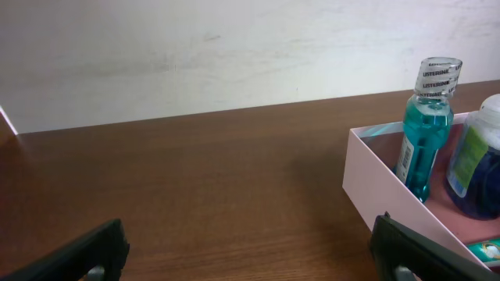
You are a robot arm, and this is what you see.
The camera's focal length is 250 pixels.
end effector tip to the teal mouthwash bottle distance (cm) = 23
